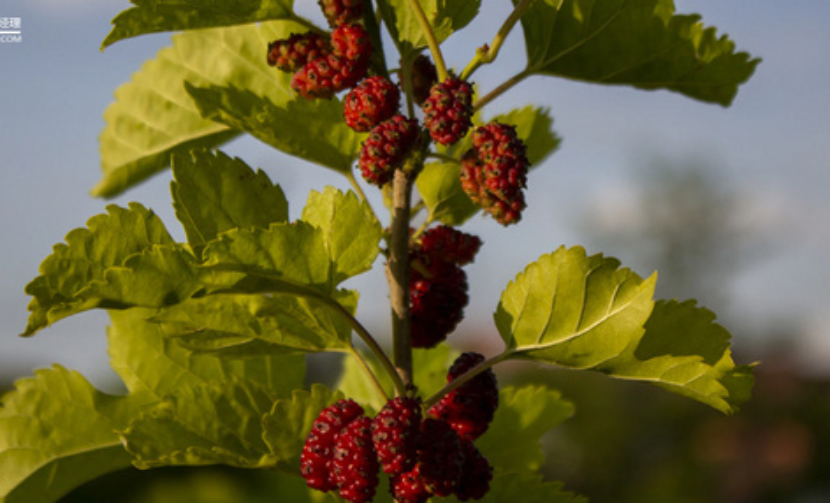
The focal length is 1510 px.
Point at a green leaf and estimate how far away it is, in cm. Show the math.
Pixel: (616, 328)
Endpoints: (505, 289), (749, 379)
Span in pixels = √((749 - 505)² + (379 - 289)²) = 260 px
True span ≈ 5.6 cm
Distance = focal length × true span / span in pixels = 1510 × 5.6 / 260 = 32.5 cm
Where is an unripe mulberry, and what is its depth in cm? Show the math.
Pixel: (496, 173)
Endpoints: (491, 123), (503, 224)
Span in pixels = √((503 - 491)² + (224 - 123)²) = 102 px
True span ≈ 2.2 cm
Distance = focal length × true span / span in pixels = 1510 × 2.2 / 102 = 32.6 cm
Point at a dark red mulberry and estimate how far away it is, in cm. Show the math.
Pixel: (326, 442)
Endpoints: (308, 486), (343, 400)
Span in pixels = √((343 - 308)² + (486 - 400)²) = 93 px
True span ≈ 2.0 cm
Distance = focal length × true span / span in pixels = 1510 × 2.0 / 93 = 32.5 cm
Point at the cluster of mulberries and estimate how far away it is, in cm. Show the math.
Pixel: (438, 284)
Endpoints: (426, 347), (451, 227)
Span in pixels = √((451 - 426)² + (347 - 227)²) = 123 px
True span ≈ 2.8 cm
Distance = focal length × true span / span in pixels = 1510 × 2.8 / 123 = 34.4 cm
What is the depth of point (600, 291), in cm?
31.8
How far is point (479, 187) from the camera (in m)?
0.333
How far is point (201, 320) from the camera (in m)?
0.326
